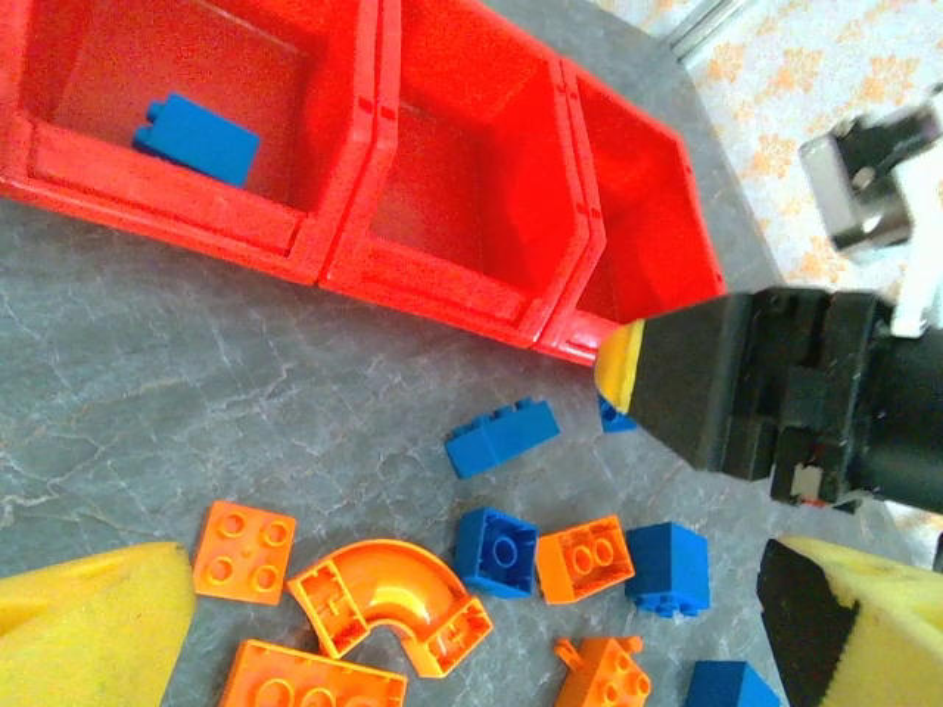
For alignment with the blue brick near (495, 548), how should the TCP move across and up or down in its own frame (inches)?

0.4 inches right; 4.9 inches down

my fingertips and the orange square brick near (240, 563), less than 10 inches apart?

Yes

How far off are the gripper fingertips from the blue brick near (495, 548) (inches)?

7.2 inches

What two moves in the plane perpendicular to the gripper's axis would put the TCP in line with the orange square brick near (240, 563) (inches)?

3.2 inches left; 3.3 inches down

